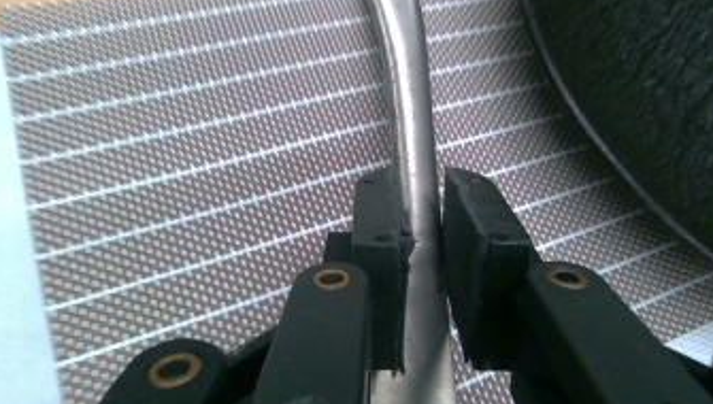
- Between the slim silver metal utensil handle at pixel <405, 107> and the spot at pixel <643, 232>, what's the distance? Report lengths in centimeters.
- Approximately 8.7 centimeters.
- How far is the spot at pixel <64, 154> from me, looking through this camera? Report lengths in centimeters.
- Approximately 12.2 centimeters.
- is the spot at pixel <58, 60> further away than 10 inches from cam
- No.
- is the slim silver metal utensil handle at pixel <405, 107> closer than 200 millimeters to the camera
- Yes.
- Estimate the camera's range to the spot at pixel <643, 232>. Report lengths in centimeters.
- Approximately 13.9 centimeters.
